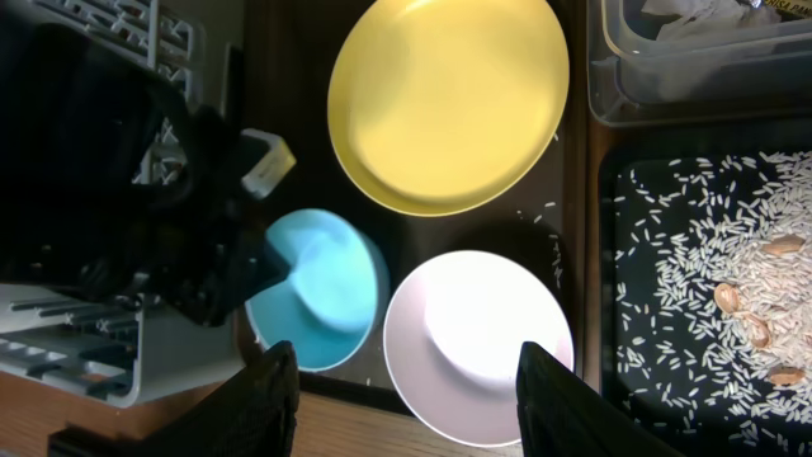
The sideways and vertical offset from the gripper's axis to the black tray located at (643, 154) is 15.2 cm right and 0.5 cm up.
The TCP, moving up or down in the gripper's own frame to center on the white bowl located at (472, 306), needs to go 10.5 cm down.
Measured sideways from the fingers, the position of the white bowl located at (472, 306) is 5.0 cm right.
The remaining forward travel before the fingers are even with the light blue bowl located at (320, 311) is 22.4 cm.
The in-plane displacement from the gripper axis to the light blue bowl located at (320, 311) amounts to 7.3 cm left and 14.6 cm down.
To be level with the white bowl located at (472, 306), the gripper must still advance 17.5 cm.
